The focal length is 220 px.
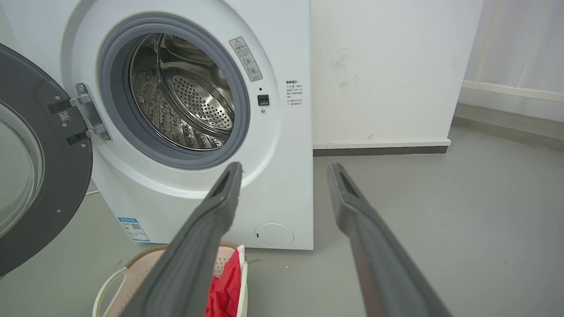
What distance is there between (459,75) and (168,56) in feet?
3.812

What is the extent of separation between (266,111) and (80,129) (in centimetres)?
42.3

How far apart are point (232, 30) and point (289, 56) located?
0.112 metres

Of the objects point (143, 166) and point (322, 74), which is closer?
point (143, 166)

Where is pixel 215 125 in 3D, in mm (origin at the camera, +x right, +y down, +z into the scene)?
(-262, -133, 898)

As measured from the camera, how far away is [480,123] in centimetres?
120.9

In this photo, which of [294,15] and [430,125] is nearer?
[294,15]

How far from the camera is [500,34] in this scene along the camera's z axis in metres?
1.144

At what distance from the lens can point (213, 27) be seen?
1.266ft

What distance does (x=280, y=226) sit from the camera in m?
0.611

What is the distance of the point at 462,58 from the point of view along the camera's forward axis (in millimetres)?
853

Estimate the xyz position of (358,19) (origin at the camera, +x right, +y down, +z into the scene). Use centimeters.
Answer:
(30.9, -54.4, 83.7)

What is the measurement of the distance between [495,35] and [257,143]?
1.580 meters

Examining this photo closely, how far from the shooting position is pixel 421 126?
101.3cm

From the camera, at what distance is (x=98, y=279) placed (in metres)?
0.664

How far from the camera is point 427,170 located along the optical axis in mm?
970

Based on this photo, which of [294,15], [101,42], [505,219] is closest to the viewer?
[294,15]
